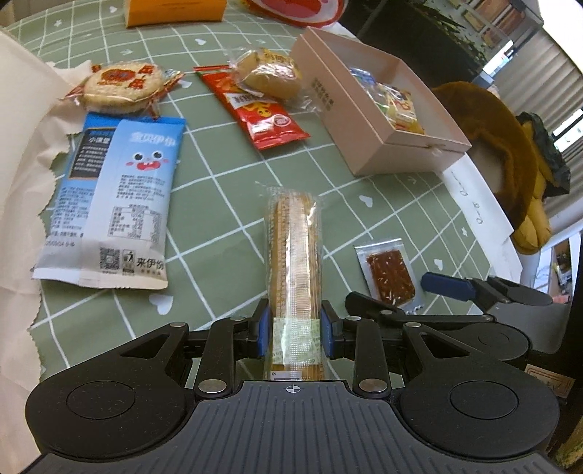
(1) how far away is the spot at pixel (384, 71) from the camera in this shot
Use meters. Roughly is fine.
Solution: 0.37 meters
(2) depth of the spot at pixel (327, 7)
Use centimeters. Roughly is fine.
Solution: 37 centimeters
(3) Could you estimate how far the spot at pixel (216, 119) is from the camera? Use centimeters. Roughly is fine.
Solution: 22 centimeters
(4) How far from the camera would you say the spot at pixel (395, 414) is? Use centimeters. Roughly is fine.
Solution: 5 centimeters
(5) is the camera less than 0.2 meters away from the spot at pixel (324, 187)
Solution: no
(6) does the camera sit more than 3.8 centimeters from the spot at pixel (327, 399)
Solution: yes
